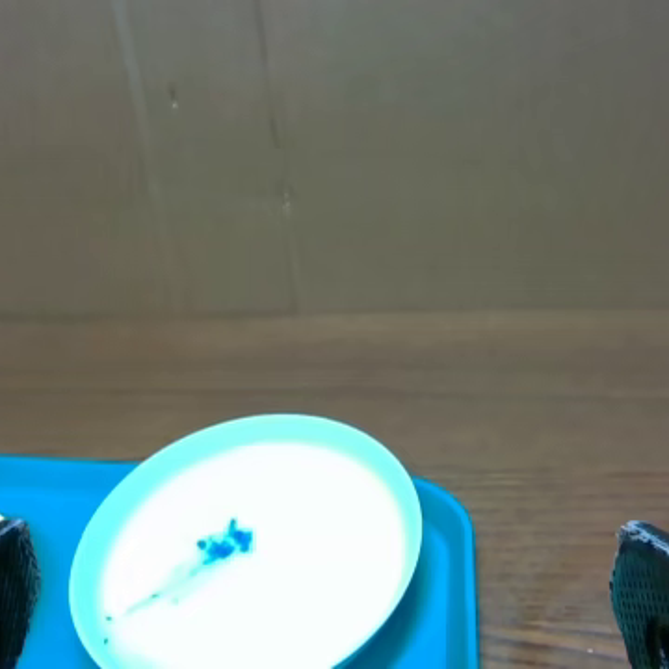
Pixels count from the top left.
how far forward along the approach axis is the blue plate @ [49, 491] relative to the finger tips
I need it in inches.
Around 10.2 in forward.
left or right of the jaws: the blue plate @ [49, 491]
Left!
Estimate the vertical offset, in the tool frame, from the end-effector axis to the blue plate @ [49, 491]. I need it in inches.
Move 7.9 in down.
